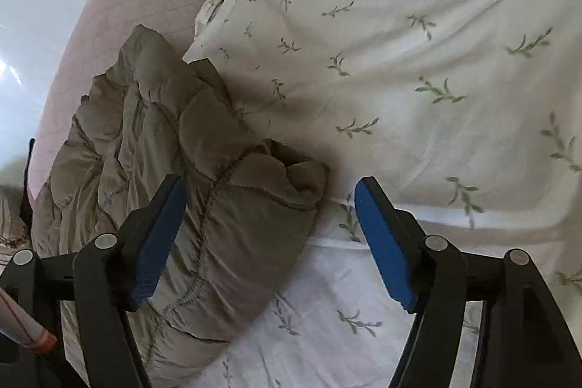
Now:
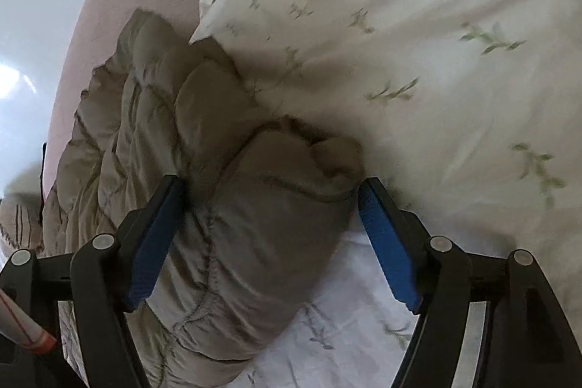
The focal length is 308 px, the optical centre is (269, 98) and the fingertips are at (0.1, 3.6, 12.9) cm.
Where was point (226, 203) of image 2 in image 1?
[219, 206]
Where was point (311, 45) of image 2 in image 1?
[294, 80]
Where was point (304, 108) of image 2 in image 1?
[284, 134]
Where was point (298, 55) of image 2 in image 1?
[283, 88]
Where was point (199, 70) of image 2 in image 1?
[201, 96]
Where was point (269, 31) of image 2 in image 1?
[259, 60]
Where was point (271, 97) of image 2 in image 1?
[257, 120]
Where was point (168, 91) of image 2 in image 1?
[172, 111]
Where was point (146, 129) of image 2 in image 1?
[151, 141]
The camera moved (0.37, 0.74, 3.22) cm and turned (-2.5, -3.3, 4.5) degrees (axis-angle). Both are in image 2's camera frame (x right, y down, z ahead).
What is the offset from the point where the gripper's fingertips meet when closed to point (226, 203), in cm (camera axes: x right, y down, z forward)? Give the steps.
Same point in image 1: (219, 206)
Lens distortion: too large to triangulate
Depth by eye ≈ 10.6 cm
Right of the camera ≈ -1.6 cm
Down from the camera ≈ 3.8 cm
Offset = (right, down, depth) - fingertips = (-1.6, 3.8, 10.6) - (0.1, 3.6, 12.9) = (-1.7, 0.2, -2.3) cm
Between the fingers? yes
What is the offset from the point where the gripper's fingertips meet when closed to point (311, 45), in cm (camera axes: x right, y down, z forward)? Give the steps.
Same point in image 1: (294, 80)
Lens distortion: small
Without the rotation = (294, 80) rotated by (2.5, 3.3, -4.5) degrees = (310, 64)
Disparity in y = 64 - 45 = 19 px
Pixels from centre = 64 - 98 = -34 px
Depth = (focal length × move down - pixels from centre × move ahead) / disparity = (308 × 0.74 - (-34) × 3.22) / 19 = (227.92 - (-109.48)) / 19 = 337.4 / 19 = 17.8 cm
Right of the camera = (x - centre x) × depth / focal length = (311 - 269) × 17.8 / 308 = 2.4 cm
Down from the camera = (y - centre y) × depth / focal length = (45 - 98) × 17.8 / 308 = -3.1 cm
Offset = (right, down, depth) - fingertips = (2.4, -3.1, 17.8) - (0.1, 3.6, 12.9) = (2.3, -6.7, 4.9) cm
Between the fingers? no
